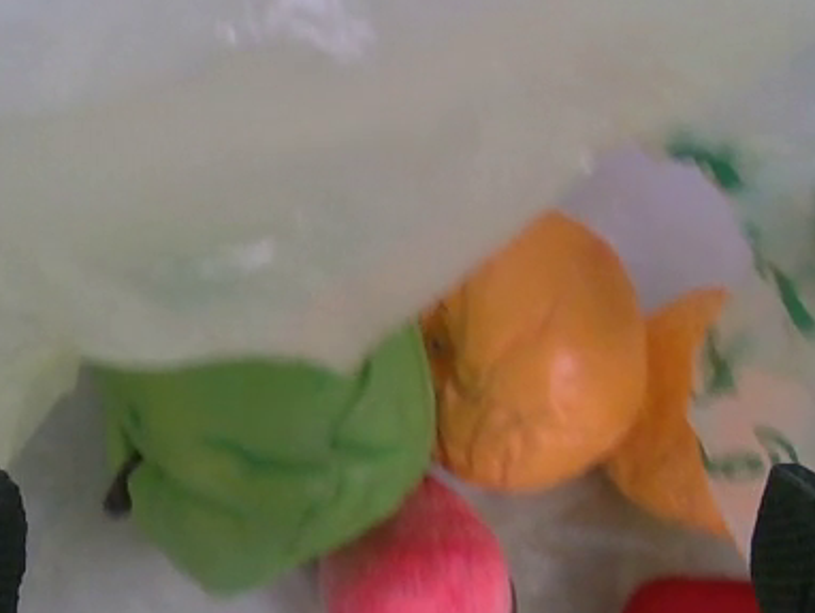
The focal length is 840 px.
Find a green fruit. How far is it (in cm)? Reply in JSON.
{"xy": [263, 458], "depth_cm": 13.9}
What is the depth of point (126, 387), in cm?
14.8
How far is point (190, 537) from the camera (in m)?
0.15
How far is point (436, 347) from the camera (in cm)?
18.1
